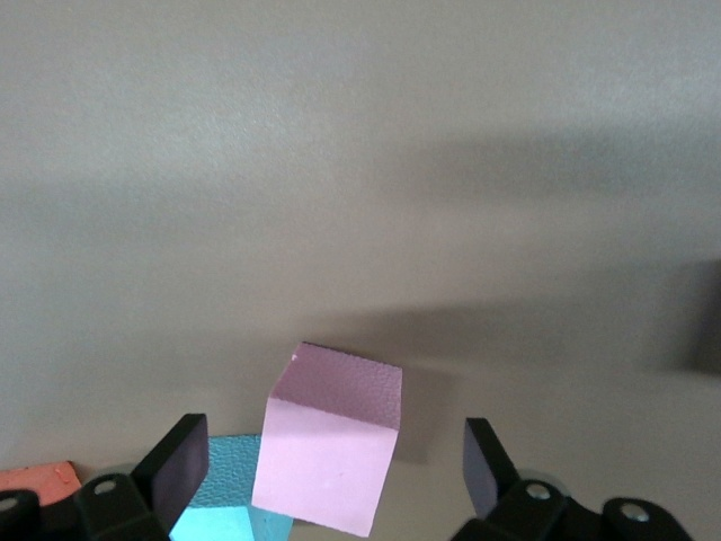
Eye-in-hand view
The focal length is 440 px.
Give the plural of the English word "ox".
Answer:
Oxen.
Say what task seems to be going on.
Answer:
Apparently picking up or arranging coloured blocks.
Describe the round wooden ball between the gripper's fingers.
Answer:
It's a pink block, not a wooden ball.
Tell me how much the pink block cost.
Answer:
The photo doesn't show what the pink block cost.
Which is the closer of the two, the spot at pixel (71, 514) or the spot at pixel (350, 398)?
Answer:
the spot at pixel (71, 514)
Estimate how far from the lens the spot at pixel (286, 506) is. No need to be exact. Say it as you would aloud.
Answer:
twenty-one centimetres
Out of the tilted pink block at (332, 451) and the orange-red block at (39, 479), which is closer in?
Answer:
the tilted pink block
